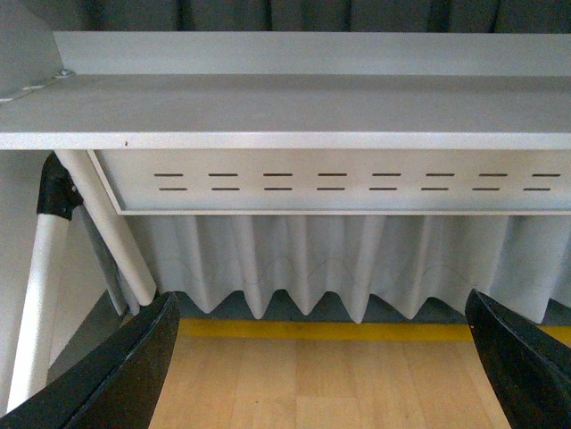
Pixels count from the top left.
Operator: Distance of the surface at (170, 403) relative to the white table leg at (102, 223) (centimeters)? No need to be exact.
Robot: approximately 38 centimeters
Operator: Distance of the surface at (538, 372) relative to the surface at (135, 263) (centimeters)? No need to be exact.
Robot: approximately 64 centimeters
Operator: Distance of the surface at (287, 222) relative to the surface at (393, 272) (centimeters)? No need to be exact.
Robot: approximately 28 centimeters
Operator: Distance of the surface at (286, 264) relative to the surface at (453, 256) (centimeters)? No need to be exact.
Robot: approximately 34 centimeters
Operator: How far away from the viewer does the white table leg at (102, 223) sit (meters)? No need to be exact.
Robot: approximately 0.54 meters
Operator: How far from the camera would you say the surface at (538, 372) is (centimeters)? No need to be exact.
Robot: approximately 7 centimeters
